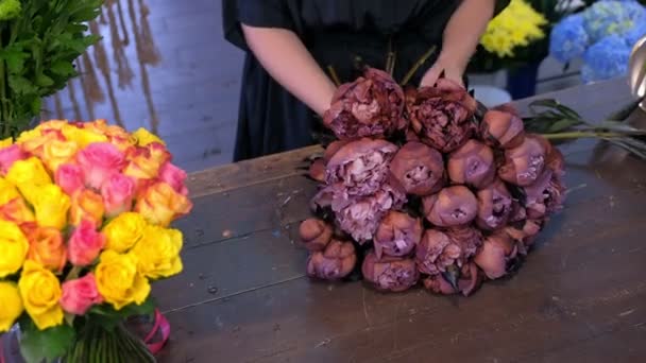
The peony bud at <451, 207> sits 1.50 m from the camera.
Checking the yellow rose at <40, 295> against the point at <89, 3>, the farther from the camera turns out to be the point at <89, 3>.
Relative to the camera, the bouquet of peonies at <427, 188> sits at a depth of 1.50 m.
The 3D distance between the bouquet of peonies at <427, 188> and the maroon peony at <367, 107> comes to 0.12 m.
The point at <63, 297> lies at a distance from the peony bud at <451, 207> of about 0.52 m.
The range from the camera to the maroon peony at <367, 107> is 1.50 m.
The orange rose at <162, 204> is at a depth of 1.25 m.
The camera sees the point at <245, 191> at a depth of 1.76 m.
